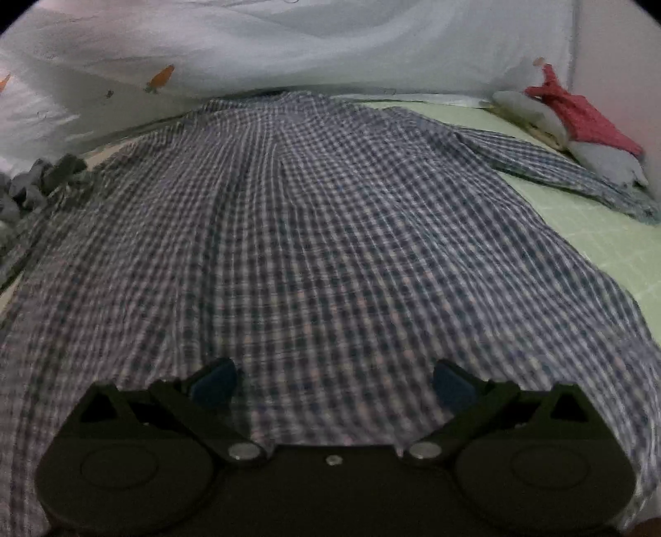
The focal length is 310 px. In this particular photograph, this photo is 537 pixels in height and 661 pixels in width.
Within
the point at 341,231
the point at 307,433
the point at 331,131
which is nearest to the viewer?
the point at 307,433

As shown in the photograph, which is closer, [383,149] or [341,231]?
[341,231]

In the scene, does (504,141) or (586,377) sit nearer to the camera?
(586,377)

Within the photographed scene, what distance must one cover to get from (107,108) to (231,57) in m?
0.26

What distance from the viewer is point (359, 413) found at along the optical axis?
12.9cm

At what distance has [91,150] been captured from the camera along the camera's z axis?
0.44m

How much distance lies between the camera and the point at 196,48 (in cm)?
35.3

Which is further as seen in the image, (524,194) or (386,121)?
(386,121)

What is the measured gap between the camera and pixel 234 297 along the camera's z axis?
6.66 inches

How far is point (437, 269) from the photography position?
0.593ft

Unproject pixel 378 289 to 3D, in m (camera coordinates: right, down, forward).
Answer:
(0.024, 0.001, 0.173)

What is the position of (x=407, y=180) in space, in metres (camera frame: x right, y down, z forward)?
(0.062, -0.092, 0.253)

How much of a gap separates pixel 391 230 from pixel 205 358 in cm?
14.3

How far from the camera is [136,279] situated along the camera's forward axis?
0.18m

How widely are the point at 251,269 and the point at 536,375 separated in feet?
0.57

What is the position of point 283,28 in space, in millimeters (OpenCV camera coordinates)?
(-85, -421, 365)

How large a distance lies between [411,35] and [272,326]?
555mm

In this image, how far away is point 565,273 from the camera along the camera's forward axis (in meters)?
0.17

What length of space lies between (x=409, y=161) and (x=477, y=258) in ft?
0.38

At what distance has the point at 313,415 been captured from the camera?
0.13 meters

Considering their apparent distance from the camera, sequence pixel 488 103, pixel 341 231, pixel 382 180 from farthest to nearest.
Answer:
pixel 488 103, pixel 382 180, pixel 341 231

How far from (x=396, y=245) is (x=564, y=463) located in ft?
0.55

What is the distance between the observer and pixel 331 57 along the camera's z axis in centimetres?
42.0
